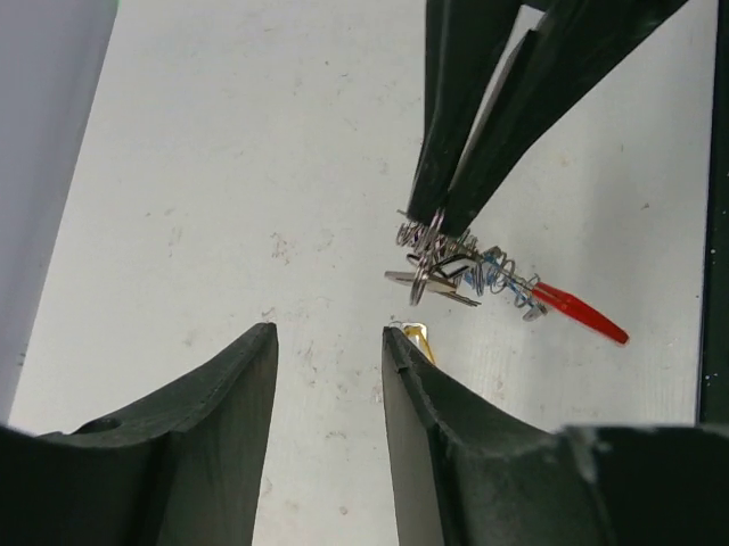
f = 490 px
(1) How far does pixel (123, 357) lie from the point of view of this shot?
Solution: Approximately 54.0 centimeters
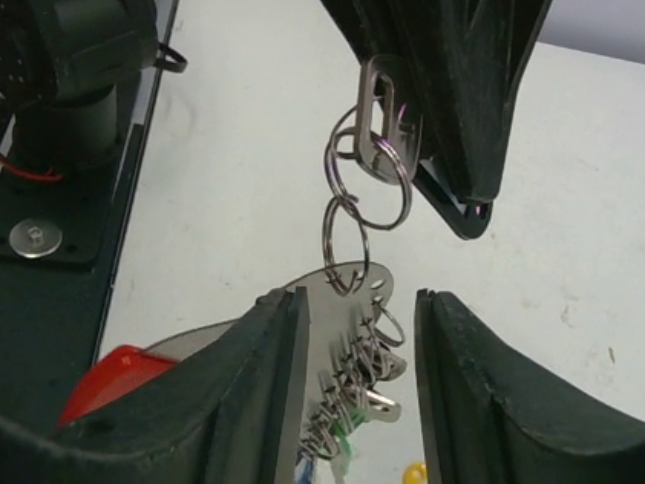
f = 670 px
(2) How far does pixel (229, 444) lie from the point of view of this shot?
Solution: Approximately 7.8 centimeters
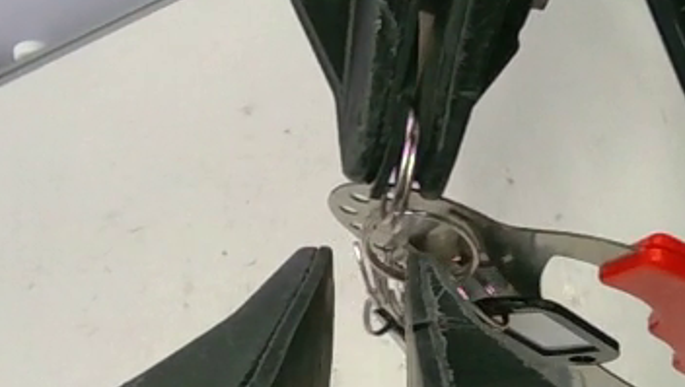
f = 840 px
(3) How far does pixel (14, 162) lie from the point of view of this shot?
Solution: Approximately 83.1 centimeters
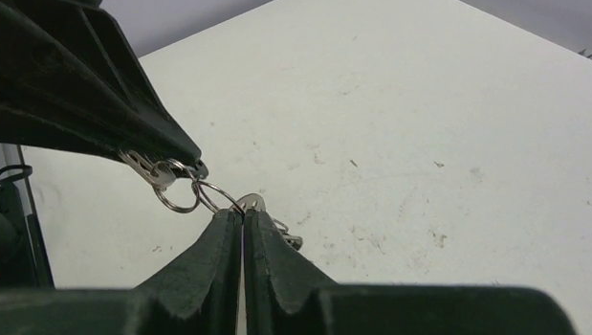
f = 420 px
(4) How far does pixel (338, 54) lie from the point of view of this shot?
Solution: Approximately 63.2 centimeters
